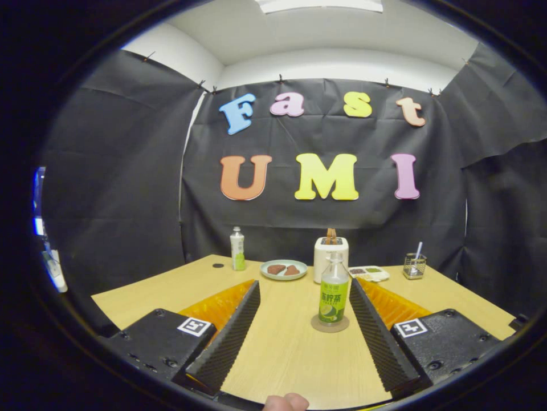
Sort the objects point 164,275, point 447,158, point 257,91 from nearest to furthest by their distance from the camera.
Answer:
point 164,275 < point 447,158 < point 257,91

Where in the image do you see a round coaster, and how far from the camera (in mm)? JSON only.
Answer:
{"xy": [329, 327], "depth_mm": 310}

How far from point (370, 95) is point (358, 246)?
1.127m

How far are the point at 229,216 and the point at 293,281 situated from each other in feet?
1.834

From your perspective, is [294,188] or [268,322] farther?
[294,188]

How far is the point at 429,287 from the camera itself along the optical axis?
39.0 cm

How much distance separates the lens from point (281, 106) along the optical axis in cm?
102.2

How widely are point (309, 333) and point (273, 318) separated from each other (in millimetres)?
105

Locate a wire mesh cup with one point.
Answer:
(414, 265)

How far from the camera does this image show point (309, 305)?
43.9 cm

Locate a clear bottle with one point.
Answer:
(334, 293)

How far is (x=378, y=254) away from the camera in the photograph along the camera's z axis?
809 millimetres

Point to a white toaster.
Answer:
(331, 257)

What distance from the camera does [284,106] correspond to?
1018 mm

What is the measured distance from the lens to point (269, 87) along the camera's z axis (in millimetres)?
1065

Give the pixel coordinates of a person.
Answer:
(286, 402)

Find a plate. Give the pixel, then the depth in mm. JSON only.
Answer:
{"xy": [284, 269], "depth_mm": 759}

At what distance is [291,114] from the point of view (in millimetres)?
999

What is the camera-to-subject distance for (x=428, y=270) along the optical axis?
0.554 meters

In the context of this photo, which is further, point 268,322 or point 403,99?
point 403,99

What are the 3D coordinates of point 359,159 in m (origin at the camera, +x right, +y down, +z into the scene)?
(0.453, -0.291, 0.887)

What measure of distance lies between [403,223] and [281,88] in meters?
1.285

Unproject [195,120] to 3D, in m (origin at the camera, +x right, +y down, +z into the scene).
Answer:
(-0.589, -0.679, 1.090)
